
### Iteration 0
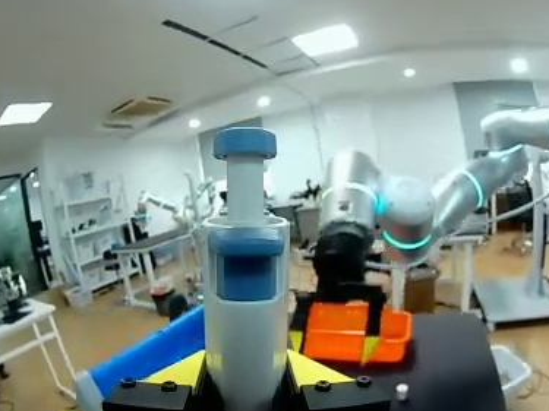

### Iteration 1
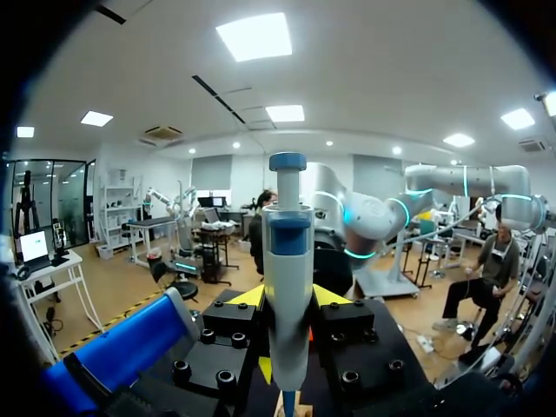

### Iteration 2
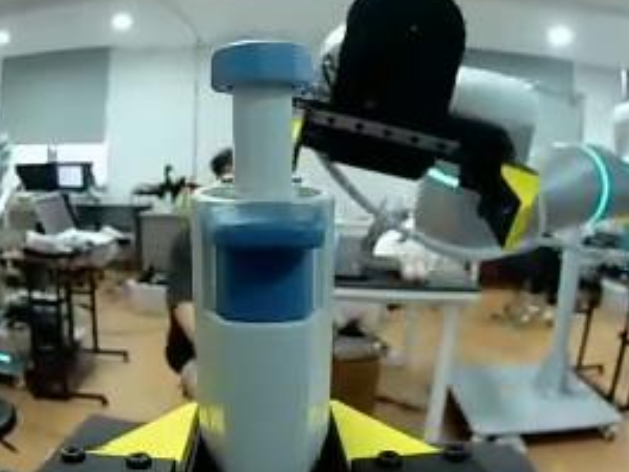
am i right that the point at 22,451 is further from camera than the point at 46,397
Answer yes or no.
No.
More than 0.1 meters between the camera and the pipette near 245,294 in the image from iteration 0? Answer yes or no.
No.
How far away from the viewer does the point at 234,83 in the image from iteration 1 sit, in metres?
1.81
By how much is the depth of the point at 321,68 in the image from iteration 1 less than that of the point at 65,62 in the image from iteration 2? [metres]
3.71
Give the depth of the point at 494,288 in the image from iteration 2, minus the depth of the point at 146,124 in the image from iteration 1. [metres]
2.64
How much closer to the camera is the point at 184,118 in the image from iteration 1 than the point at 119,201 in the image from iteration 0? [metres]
2.24
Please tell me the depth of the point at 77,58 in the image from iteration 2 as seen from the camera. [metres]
5.21
